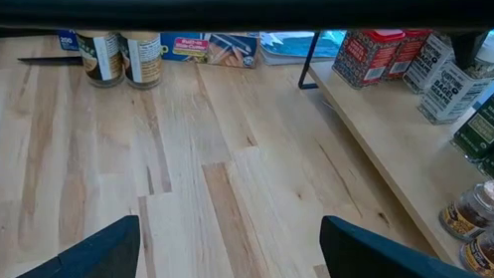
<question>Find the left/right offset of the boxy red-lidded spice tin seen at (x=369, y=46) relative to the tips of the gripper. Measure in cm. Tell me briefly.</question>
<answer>Just about 21.5 cm right.</answer>
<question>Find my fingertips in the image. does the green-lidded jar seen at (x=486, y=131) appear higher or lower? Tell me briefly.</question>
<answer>The green-lidded jar seen at (x=486, y=131) is higher in the image.</answer>
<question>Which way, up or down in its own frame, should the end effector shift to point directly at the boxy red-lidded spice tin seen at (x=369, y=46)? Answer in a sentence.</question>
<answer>You'd move up.</answer>
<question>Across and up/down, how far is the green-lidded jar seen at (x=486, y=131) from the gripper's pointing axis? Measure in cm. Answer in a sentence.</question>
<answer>You'd move 31.9 cm right and 2.7 cm down.</answer>
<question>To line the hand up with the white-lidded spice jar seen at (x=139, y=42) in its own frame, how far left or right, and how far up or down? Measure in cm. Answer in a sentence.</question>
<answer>It's 9.9 cm left and 7.1 cm up.</answer>
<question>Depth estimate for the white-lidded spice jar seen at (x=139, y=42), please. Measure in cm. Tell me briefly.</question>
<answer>44.8 cm from the camera.</answer>
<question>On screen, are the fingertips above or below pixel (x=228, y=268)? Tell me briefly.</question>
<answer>The fingertips appear above pixel (x=228, y=268) in the image.</answer>
